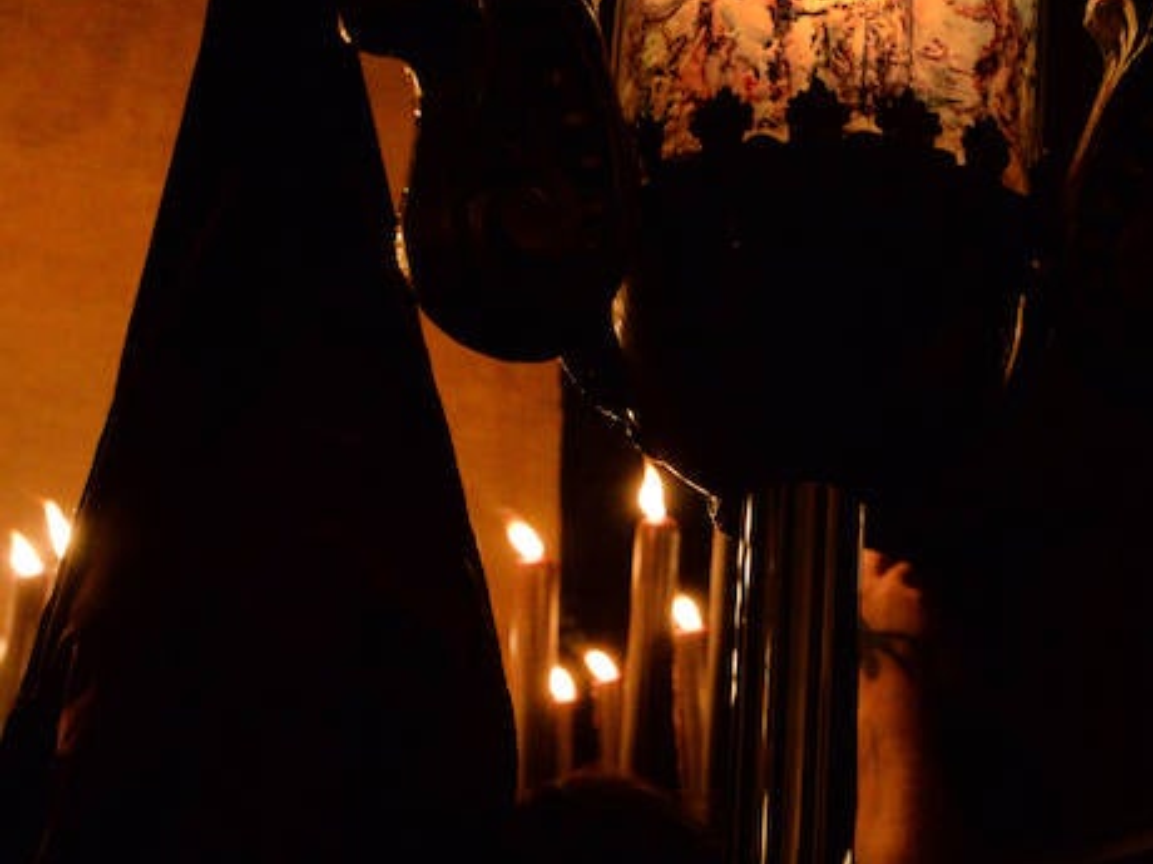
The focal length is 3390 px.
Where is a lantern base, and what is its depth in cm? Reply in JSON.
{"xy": [818, 311], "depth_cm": 142.8}
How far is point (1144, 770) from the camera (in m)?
1.96
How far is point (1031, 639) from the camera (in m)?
2.04
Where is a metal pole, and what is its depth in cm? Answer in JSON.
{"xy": [785, 820], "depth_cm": 140.3}
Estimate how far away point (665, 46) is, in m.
1.50
